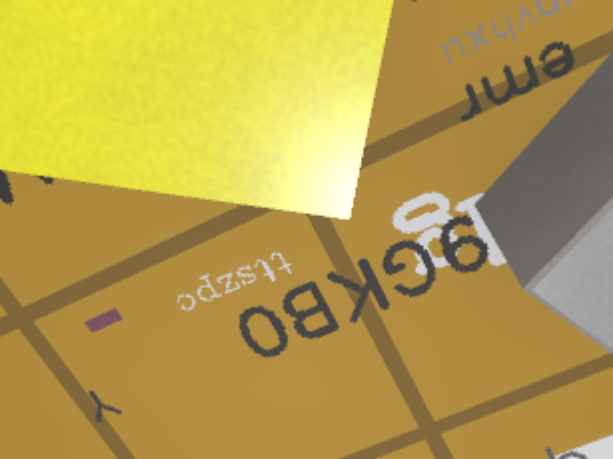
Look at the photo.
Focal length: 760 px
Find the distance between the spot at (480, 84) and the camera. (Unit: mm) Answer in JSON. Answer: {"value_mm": 98}
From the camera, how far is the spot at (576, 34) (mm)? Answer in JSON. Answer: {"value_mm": 96}
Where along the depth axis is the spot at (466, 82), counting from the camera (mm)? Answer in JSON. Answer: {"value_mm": 98}
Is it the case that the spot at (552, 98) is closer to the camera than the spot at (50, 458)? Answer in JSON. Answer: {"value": true}
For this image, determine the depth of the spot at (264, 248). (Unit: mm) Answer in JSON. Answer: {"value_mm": 107}
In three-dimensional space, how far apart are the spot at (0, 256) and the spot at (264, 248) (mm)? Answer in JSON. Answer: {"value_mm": 37}
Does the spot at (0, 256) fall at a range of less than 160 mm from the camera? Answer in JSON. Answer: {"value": true}
